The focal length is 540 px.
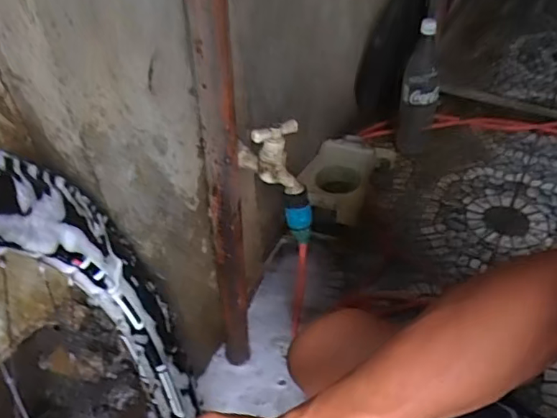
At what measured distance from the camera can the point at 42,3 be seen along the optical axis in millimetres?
447

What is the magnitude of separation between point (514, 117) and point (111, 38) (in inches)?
48.21

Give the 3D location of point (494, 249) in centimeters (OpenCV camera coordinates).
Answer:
(44.3, 8.3, 110.5)

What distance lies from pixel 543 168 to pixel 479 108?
0.271 metres

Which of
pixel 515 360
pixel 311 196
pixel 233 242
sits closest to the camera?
pixel 515 360

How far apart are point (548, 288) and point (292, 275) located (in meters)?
0.712

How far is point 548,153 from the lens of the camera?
133.0 cm

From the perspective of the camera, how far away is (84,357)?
65.3cm

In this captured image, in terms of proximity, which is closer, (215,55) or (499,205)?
(215,55)

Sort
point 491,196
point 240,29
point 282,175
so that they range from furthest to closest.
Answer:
point 491,196 > point 240,29 > point 282,175

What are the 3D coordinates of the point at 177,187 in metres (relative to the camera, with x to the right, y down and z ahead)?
(-0.131, -0.028, 0.700)

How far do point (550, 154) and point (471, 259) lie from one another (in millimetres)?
437

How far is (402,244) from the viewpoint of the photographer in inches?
44.48

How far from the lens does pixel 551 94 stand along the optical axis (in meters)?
1.519

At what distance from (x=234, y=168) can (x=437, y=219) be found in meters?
0.656

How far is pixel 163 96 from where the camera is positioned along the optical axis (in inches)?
24.45

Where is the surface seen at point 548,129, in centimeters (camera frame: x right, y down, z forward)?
(69.6, -20.3, 139.7)

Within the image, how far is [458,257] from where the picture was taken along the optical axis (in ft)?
3.584

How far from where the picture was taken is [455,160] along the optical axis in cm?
139.7

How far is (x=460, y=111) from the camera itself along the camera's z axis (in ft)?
4.830

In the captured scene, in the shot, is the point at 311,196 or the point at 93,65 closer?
the point at 93,65

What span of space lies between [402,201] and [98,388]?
797mm
